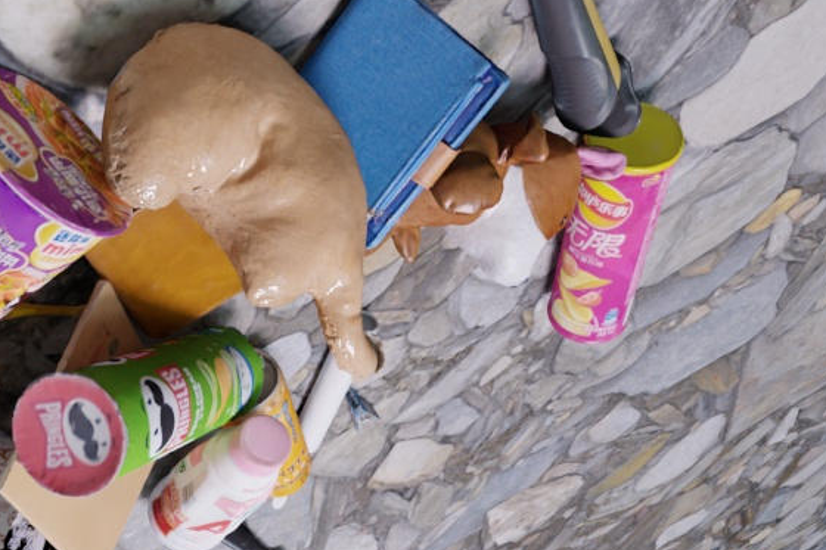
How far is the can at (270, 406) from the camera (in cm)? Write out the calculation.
Edge pixels: (257, 353), (307, 478)
True size across the view: about 10.4 cm
Apparent size = sqrt((307 - 257)^2 + (478 - 353)^2) = 135 px
Focal length: about 1350 px
Depth = focal length * true size / apparent size = 1350 * 10.4 / 135 = 104.0 cm
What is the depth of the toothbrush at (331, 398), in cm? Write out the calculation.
Edge pixels: (365, 313), (277, 508)
True size across the view: about 17.5 cm
Apparent size = sqrt((365 - 277)^2 + (508 - 313)^2) = 214 px
Depth = focal length * true size / apparent size = 1350 * 17.5 / 214 = 110.4 cm
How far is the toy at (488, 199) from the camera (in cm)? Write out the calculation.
Edge pixels: (536, 116), (407, 262)
True size across the view: about 13.0 cm
Apparent size = sqrt((536 - 407)^2 + (262 - 116)^2) = 195 px
Depth = focal length * true size / apparent size = 1350 * 13.0 / 195 = 90.0 cm
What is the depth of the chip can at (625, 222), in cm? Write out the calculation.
Edge pixels: (646, 103), (568, 340)
True size across the view: about 19.8 cm
Apparent size = sqrt((646 - 568)^2 + (340 - 103)^2) = 250 px
Depth = focal length * true size / apparent size = 1350 * 19.8 / 250 = 106.9 cm
